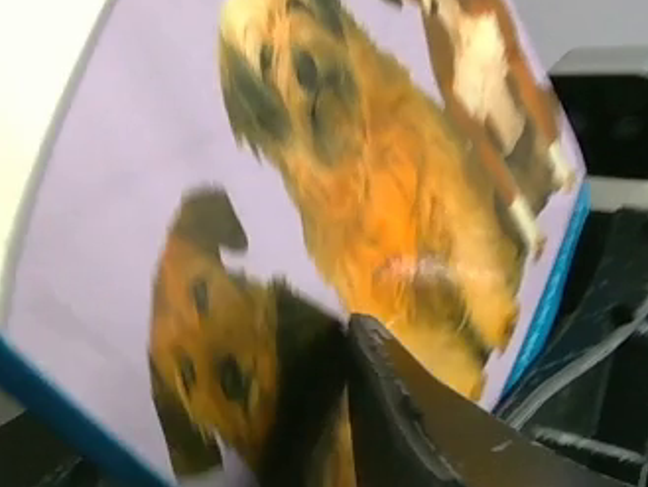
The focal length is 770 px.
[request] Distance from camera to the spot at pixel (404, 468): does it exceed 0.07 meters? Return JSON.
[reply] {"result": true}
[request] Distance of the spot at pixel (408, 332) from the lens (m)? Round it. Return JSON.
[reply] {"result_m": 0.17}
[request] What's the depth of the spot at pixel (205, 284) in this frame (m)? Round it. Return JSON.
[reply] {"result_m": 0.12}
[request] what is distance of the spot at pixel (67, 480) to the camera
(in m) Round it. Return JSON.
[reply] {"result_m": 0.08}
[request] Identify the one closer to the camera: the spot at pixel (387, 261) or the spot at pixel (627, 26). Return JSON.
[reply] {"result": "spot at pixel (387, 261)"}
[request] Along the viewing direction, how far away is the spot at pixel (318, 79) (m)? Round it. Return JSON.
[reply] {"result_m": 0.14}
